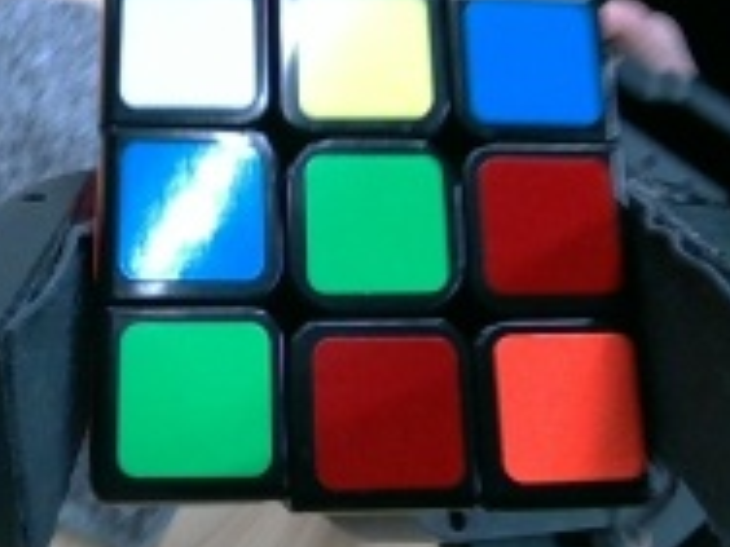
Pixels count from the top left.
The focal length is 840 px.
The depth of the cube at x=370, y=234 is 92 mm.
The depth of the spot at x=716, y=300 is 83 mm.
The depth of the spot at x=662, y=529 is 153 mm.
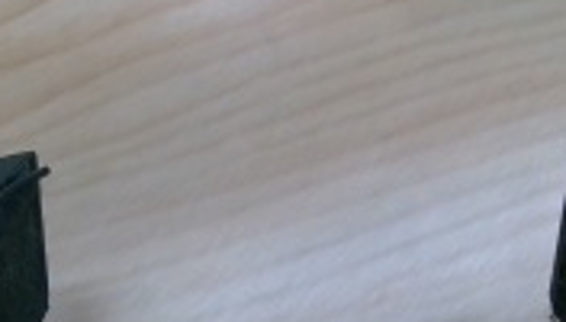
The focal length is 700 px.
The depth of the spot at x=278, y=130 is 134 mm.
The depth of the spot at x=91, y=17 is 144 mm.
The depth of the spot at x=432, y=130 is 136 mm.
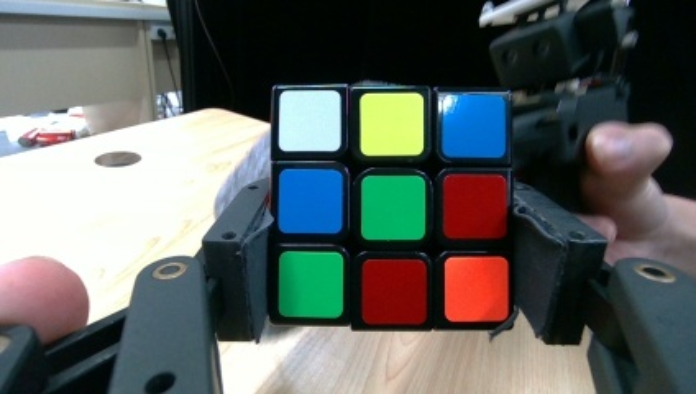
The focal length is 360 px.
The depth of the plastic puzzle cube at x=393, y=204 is 90 mm.
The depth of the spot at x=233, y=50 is 1378 mm.
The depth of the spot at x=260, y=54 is 1341 mm.
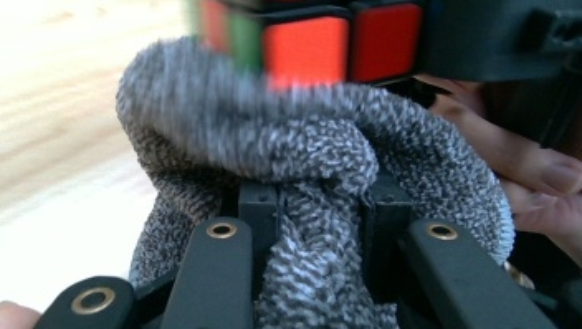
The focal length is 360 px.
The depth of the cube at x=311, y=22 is 90 mm.
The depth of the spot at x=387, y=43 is 98 mm.
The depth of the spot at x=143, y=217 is 171 mm.
